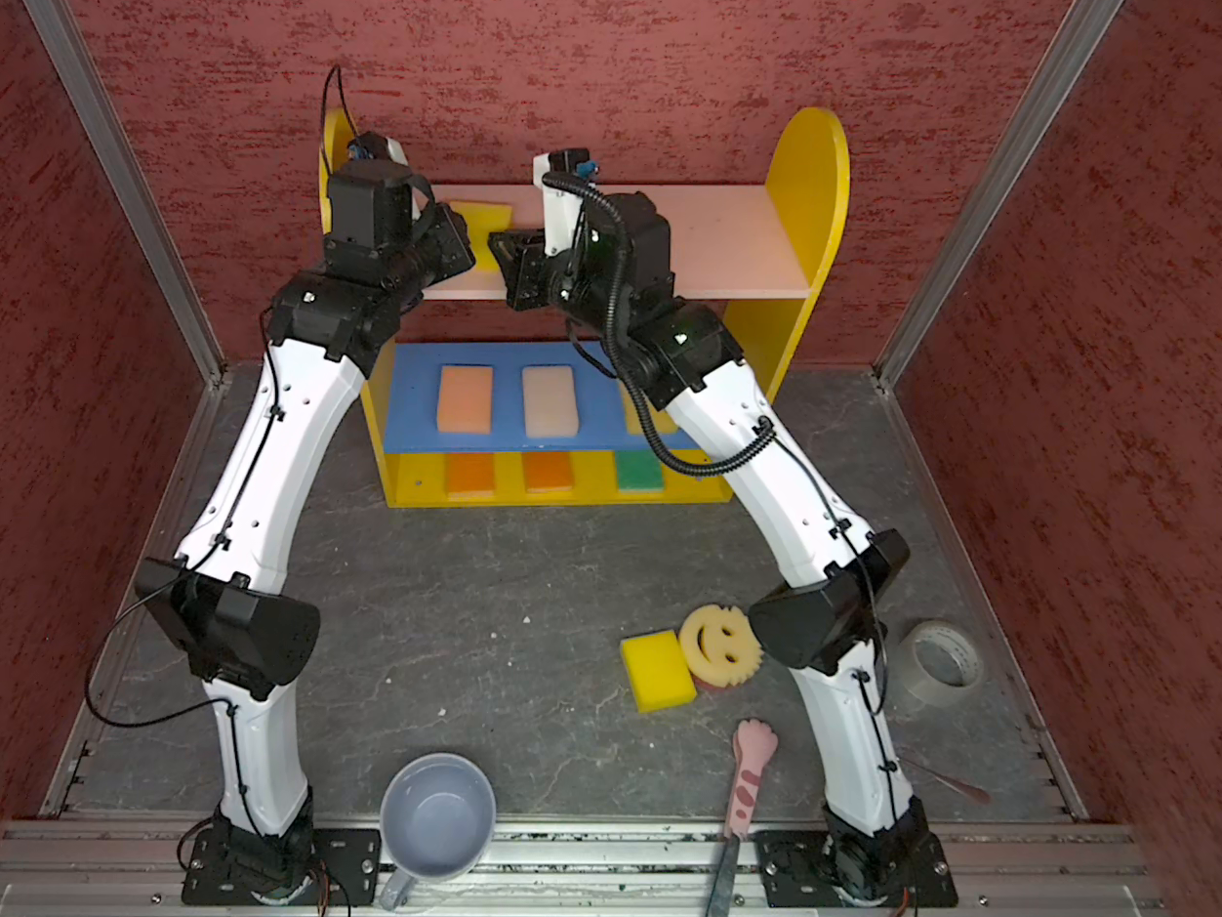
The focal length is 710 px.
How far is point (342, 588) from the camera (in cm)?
96.8
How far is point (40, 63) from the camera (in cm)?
84.4
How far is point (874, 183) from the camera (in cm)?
100.2
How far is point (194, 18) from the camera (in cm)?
83.9
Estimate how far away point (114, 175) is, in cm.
96.5
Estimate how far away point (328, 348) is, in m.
0.52
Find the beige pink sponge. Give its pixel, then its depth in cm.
(551, 408), 97.5 cm
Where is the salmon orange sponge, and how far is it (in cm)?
(467, 394), 97.2 cm
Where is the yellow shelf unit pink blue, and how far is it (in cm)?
(454, 422), 94.7 cm
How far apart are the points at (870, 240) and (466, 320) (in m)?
0.65
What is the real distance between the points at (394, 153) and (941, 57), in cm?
69.9
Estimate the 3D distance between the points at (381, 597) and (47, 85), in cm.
74.7
